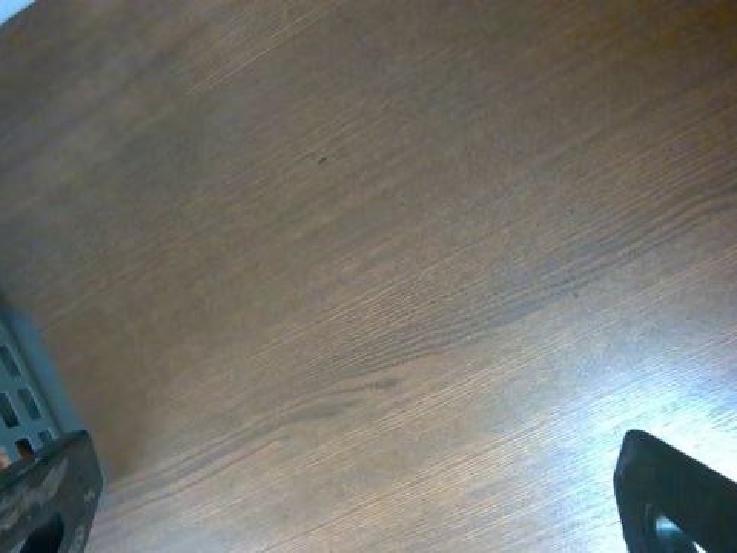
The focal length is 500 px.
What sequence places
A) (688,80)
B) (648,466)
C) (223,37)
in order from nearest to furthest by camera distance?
(648,466)
(688,80)
(223,37)

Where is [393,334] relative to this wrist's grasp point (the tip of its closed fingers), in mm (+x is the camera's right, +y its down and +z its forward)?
(21, 9, 285)

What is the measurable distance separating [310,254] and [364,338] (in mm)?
77

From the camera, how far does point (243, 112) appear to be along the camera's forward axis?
394mm

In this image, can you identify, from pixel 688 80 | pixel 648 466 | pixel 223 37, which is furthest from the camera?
pixel 223 37

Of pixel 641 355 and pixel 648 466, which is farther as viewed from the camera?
pixel 641 355

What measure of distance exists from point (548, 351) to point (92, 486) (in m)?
0.329

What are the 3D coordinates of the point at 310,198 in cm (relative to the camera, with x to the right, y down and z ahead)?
(-4.5, -6.0, 38.7)

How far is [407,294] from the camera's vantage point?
0.378 m

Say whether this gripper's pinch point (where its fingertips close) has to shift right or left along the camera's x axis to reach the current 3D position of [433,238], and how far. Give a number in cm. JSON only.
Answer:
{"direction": "right", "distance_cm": 5.0}

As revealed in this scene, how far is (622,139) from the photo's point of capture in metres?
0.358

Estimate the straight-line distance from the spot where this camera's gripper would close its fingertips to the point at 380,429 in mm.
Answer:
299

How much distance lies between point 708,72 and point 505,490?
1.094ft

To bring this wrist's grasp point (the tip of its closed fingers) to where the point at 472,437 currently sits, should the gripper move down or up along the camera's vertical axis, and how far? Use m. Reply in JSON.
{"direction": "down", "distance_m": 0.085}

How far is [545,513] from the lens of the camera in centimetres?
36.7

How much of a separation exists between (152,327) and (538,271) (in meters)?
0.306

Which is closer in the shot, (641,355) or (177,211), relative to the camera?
(641,355)

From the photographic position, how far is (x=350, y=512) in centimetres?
38.5

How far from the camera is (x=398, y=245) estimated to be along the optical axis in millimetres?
379

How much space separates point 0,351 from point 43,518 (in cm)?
38.6

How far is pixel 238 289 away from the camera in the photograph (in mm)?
395

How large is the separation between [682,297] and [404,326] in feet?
0.651

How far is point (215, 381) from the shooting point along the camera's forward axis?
398 millimetres

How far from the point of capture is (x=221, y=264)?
39.6 centimetres

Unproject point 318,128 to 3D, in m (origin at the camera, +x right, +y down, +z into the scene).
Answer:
(-0.039, -0.115, 0.386)

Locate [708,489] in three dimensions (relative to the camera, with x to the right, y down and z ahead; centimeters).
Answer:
(4.9, 3.0, 7.1)

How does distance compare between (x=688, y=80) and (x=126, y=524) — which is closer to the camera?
(x=688, y=80)
